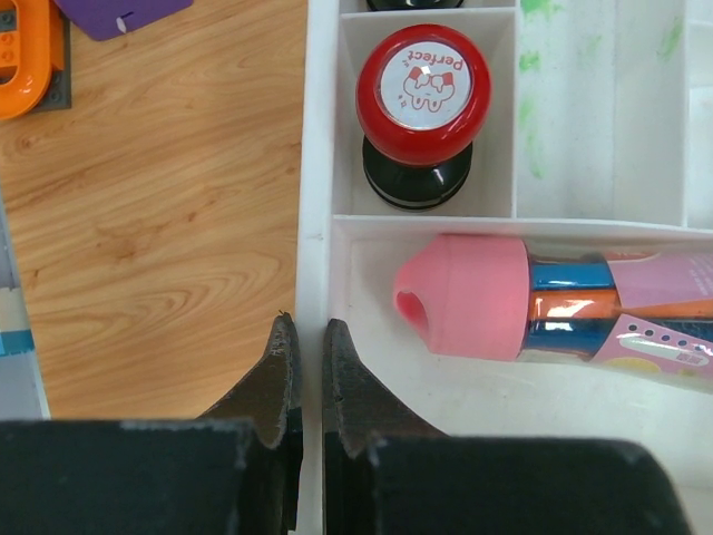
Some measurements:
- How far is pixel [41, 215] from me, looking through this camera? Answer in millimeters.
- about 422 mm
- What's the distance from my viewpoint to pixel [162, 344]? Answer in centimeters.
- about 40.8 cm
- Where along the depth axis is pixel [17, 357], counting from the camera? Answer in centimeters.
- about 45.1 cm
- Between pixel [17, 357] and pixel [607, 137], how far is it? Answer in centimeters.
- about 52.6 cm
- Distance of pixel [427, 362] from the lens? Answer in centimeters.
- about 19.6 cm
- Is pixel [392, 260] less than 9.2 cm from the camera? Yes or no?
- no
